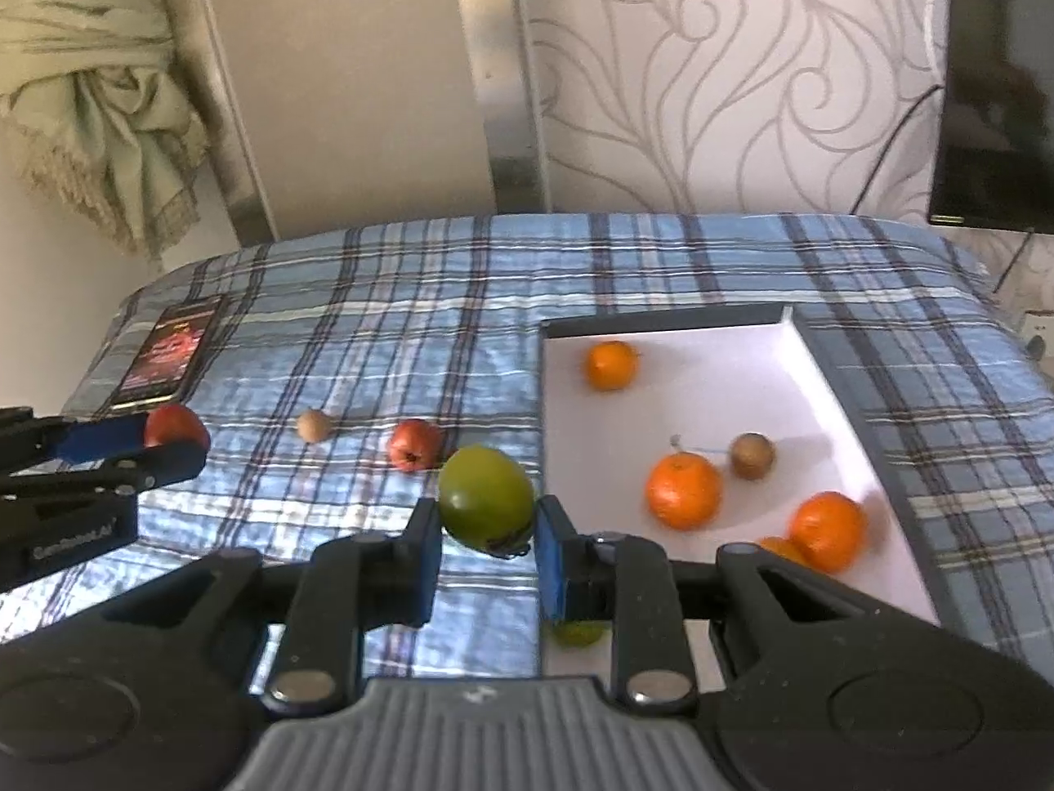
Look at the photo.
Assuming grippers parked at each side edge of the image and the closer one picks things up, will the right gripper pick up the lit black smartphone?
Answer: No.
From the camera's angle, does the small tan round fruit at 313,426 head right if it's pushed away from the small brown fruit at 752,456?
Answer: No.
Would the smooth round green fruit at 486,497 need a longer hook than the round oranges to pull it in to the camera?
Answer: No.
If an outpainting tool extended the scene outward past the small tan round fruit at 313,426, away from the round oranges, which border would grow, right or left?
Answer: Left.
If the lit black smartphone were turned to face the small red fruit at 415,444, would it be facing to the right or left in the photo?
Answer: Right.
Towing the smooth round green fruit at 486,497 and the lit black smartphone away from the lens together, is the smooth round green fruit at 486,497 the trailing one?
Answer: Yes.
